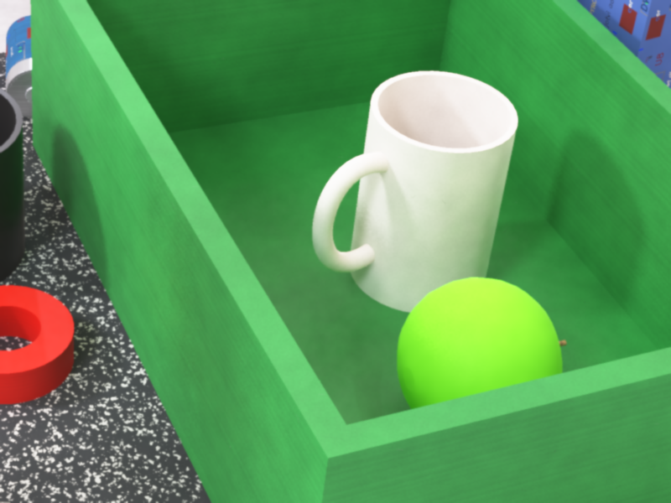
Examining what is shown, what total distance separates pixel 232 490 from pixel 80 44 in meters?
0.234

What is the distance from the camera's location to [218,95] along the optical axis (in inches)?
35.48

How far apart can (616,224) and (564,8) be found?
0.378 ft

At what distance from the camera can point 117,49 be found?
0.854m

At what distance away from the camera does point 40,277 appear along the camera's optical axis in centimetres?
79.5

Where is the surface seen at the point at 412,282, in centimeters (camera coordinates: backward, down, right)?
(-78.7, 1.6, 3.8)

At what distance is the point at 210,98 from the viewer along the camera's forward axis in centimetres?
90.0

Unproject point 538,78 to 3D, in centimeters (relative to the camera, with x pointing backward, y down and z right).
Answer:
(-85.5, -9.3, 10.9)

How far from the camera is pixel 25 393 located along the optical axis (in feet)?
2.366

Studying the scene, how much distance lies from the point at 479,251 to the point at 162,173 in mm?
189

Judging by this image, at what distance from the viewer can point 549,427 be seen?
1.936ft

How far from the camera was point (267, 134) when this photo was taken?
91.2 centimetres

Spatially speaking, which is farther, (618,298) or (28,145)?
(28,145)

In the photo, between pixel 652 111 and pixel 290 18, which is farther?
pixel 290 18

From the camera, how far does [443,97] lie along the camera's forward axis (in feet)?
2.624

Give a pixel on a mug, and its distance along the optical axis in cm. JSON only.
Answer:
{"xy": [422, 188], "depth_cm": 75.2}

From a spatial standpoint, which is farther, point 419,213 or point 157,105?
point 157,105

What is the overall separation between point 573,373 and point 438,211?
18.1 cm
